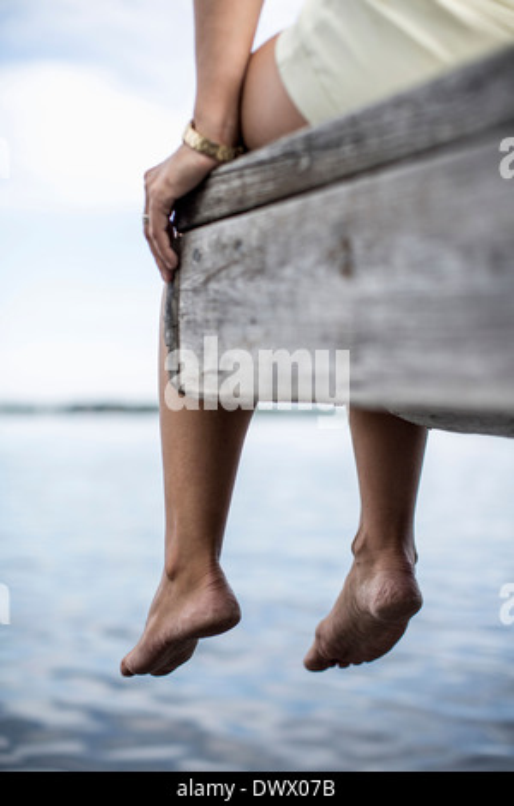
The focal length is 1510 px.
physical length of the gold wristwatch (metres): 0.06
camera-to-gold wristwatch distance (metres): 1.58
